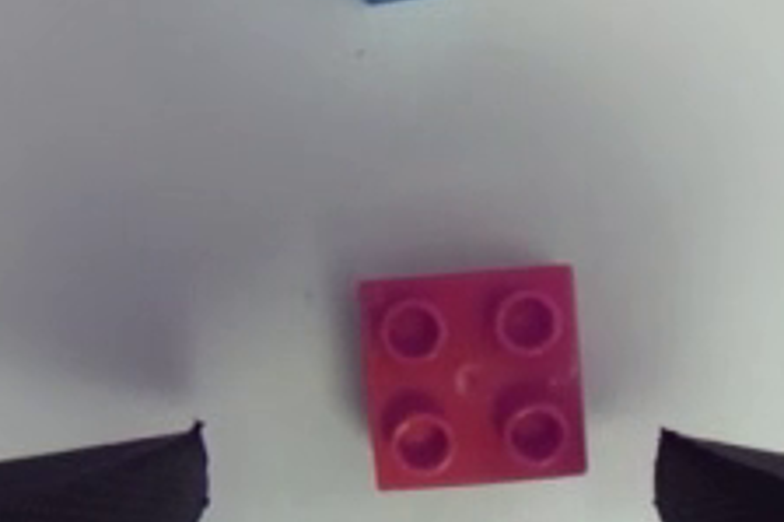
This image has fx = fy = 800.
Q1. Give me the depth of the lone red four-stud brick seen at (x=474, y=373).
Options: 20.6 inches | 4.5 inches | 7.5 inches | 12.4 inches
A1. 4.5 inches

